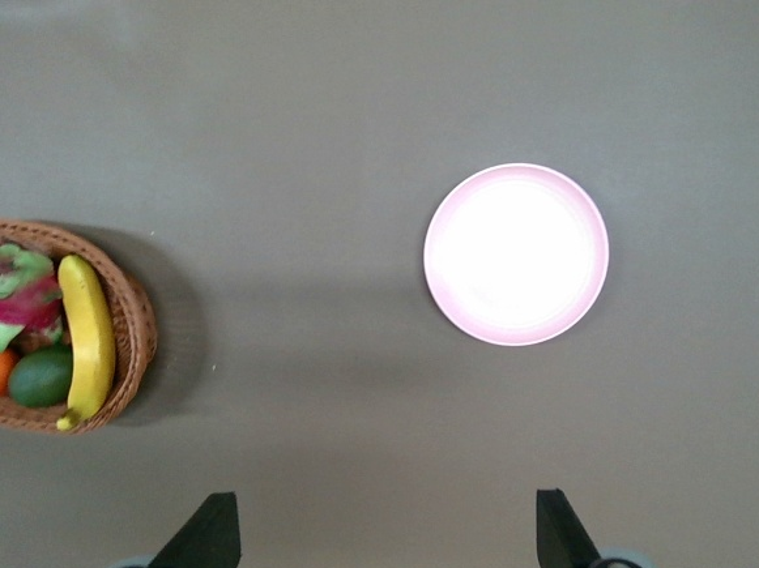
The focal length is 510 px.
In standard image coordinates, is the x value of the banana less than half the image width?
yes
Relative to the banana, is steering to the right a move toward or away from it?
away from
